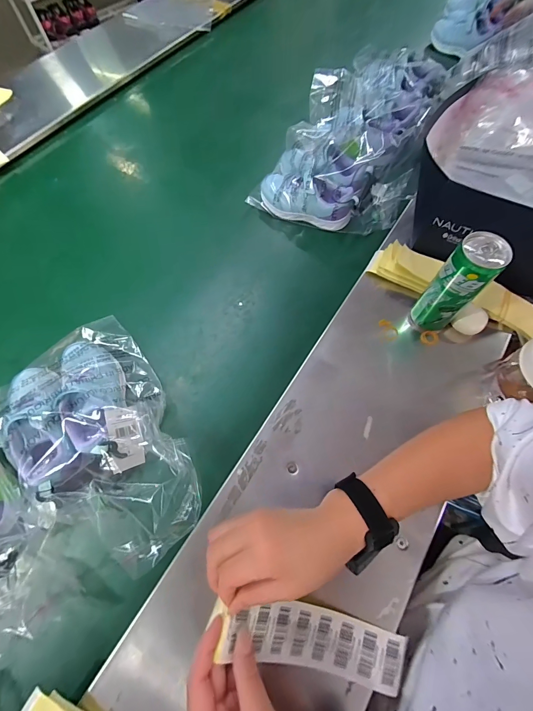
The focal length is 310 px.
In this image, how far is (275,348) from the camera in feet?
1.619

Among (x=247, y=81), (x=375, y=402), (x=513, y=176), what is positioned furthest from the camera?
(x=247, y=81)

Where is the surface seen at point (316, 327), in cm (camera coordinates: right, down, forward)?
(7.9, -4.4, 49.0)

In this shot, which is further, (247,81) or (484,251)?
(247,81)

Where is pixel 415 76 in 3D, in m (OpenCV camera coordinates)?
(0.322, -0.603, 0.669)

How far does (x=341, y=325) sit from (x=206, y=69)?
852 mm

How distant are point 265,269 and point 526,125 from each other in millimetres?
490

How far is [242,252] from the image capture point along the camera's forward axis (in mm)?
584

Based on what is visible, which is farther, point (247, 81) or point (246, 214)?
point (247, 81)

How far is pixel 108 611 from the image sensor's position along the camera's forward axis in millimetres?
359

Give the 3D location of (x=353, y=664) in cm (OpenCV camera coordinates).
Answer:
(8.8, 31.5, 31.6)

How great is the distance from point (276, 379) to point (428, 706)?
1.206 feet

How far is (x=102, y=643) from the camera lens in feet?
1.135

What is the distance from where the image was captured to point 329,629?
324 mm

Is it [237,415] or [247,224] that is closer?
[237,415]

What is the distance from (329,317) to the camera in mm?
492

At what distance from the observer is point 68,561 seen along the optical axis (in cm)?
37.9

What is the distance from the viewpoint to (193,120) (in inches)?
29.67

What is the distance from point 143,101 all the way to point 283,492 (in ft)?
3.054

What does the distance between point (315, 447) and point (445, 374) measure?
0.771 ft

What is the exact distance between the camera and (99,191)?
0.661m

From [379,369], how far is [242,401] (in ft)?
0.702

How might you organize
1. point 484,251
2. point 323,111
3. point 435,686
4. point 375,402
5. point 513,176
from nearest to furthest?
1. point 435,686
2. point 484,251
3. point 375,402
4. point 513,176
5. point 323,111
